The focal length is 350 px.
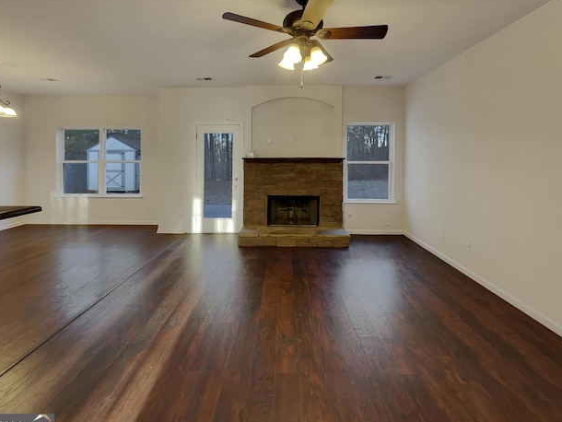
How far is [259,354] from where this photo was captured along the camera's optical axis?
7.79ft

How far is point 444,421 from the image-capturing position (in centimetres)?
174

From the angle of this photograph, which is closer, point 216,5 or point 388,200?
point 216,5

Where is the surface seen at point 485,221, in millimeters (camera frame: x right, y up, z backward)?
(2252, -117, -3846)

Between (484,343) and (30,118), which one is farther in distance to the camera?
(30,118)

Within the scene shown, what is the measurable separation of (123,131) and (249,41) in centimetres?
451

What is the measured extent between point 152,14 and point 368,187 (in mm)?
4761

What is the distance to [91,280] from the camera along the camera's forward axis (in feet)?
12.9

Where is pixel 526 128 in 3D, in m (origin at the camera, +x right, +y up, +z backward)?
(2.22, 0.75, -3.18)

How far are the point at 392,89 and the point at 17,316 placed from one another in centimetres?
647

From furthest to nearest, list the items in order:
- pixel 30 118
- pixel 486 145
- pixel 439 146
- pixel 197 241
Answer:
pixel 30 118, pixel 197 241, pixel 439 146, pixel 486 145

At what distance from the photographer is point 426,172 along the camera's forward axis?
561cm

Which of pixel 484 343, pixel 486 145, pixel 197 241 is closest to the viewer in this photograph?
pixel 484 343

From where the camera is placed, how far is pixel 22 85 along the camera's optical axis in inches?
257

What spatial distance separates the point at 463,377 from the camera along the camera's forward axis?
212 cm

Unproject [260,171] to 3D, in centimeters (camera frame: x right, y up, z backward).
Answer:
(-38, 72, -648)

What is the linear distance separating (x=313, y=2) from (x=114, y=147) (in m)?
6.43

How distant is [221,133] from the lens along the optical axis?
268 inches

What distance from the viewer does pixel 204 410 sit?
1.82 m

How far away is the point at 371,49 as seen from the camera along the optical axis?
4426 mm

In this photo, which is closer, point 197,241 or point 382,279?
point 382,279

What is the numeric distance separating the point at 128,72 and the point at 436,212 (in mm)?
5222

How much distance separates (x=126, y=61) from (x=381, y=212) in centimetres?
496
